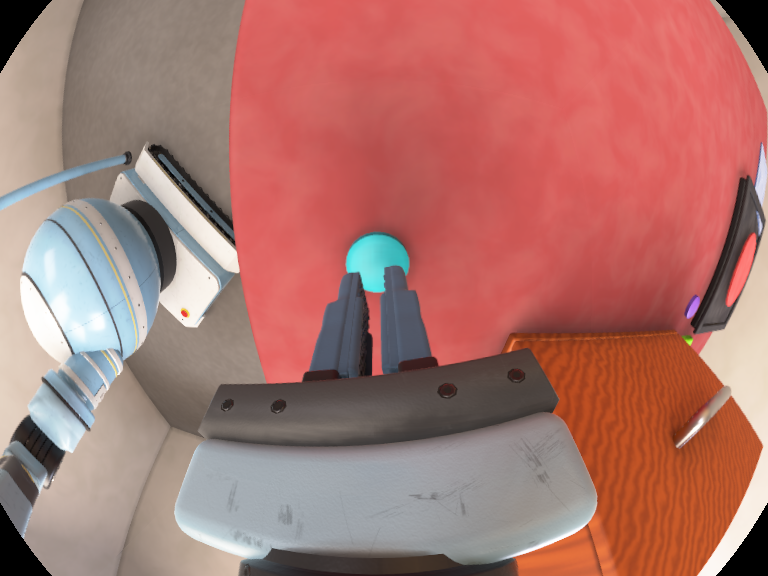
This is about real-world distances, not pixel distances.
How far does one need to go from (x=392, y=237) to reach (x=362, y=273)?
0.032 metres

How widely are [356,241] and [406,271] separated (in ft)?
0.133

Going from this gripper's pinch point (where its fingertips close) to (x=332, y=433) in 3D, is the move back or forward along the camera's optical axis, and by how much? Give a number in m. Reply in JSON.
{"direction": "back", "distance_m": 0.101}

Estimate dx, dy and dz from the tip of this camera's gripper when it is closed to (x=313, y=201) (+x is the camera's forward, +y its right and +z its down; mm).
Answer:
(13, -43, -59)

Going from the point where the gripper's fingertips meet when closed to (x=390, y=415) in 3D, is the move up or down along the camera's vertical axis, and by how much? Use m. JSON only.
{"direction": "down", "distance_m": 0.027}

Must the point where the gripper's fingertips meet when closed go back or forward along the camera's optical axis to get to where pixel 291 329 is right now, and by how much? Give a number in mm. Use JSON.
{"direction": "forward", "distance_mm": 66}

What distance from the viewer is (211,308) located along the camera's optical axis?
1.103 metres

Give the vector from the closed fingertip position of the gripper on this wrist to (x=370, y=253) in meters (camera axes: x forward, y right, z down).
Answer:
(0.022, -0.005, -0.024)

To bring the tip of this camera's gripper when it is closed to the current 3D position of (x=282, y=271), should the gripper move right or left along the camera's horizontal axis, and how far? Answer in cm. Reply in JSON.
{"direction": "left", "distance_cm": 7.3}

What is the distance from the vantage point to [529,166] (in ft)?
0.504

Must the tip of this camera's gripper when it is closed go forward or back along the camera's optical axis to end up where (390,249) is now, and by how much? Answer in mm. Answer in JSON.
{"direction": "forward", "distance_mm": 21}

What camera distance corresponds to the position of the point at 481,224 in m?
0.176

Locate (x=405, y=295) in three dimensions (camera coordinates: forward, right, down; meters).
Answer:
(0.115, 0.009, 0.003)

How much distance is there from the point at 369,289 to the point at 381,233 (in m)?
0.042

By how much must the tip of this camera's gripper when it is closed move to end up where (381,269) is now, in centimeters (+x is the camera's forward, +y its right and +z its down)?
(2.8, 0.3, -1.4)

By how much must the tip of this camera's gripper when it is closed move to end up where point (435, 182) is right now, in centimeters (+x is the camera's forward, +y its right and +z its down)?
(0.8, 3.8, -7.0)

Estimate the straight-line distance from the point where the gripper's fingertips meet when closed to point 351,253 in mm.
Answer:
38

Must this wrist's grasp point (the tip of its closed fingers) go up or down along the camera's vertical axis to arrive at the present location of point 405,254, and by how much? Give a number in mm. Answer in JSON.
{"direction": "up", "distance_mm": 24}

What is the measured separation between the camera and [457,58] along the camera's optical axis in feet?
0.388

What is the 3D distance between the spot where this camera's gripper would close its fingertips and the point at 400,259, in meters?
0.036
